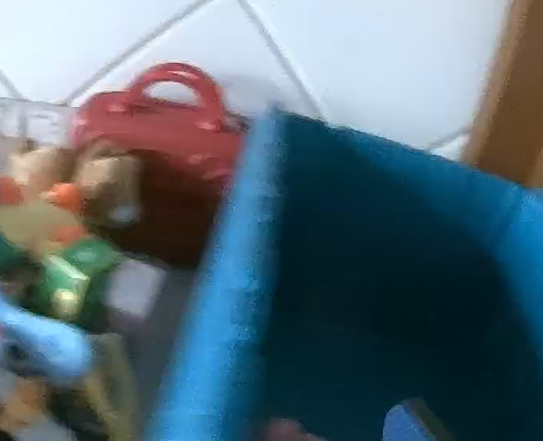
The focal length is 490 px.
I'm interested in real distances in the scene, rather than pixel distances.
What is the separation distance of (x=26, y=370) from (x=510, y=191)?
24.80 inches

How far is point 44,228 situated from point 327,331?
0.418 m

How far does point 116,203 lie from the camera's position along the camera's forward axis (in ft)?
1.896

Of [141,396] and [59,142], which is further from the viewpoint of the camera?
[59,142]

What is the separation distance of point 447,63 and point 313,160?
0.343m

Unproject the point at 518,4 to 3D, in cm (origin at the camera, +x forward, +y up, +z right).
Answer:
(62.6, 32.8, 38.6)

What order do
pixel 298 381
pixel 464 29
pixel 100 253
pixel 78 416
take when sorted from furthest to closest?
pixel 464 29 → pixel 298 381 → pixel 100 253 → pixel 78 416

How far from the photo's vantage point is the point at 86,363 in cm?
41.1

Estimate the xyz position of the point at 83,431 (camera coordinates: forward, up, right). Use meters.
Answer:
(0.418, -0.205, -0.178)

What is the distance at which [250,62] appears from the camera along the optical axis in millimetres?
762

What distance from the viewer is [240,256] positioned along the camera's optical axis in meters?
0.291

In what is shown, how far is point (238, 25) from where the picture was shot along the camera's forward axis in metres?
0.733

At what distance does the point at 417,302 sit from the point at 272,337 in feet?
0.724

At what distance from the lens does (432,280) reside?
676 mm

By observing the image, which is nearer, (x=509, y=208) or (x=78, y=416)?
(x=78, y=416)

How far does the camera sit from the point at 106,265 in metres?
0.468

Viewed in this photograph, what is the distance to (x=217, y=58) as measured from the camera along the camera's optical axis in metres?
0.757

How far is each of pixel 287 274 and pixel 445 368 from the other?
28.3 centimetres

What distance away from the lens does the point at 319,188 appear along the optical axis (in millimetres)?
629

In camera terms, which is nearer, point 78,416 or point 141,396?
point 78,416

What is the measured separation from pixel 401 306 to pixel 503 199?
216mm

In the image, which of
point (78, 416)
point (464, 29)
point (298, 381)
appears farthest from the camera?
point (464, 29)

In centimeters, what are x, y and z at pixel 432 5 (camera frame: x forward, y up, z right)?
(71.3, 34.6, 27.1)
